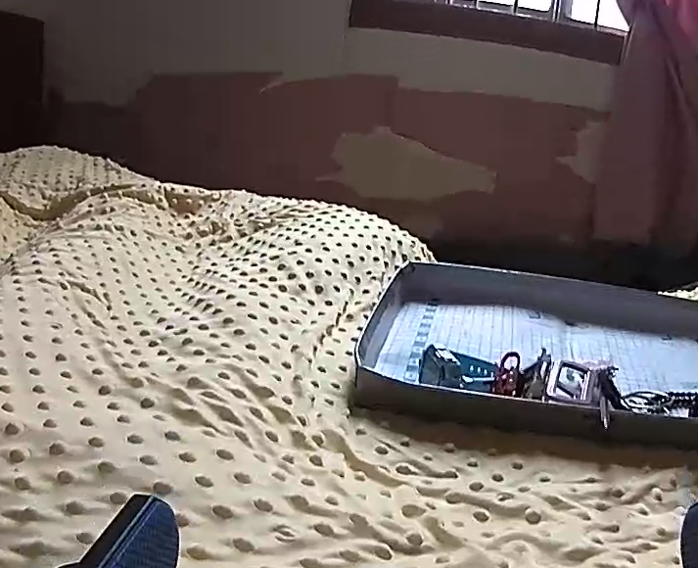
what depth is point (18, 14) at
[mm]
Around 1328 mm.
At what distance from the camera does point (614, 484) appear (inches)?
The depth is 13.7 in.
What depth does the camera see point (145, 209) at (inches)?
I'd estimate 29.9 in.
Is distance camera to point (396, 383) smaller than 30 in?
yes
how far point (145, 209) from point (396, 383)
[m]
The distance is about 0.480 m.
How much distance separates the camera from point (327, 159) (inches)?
Roughly 55.9 in from the viewpoint.
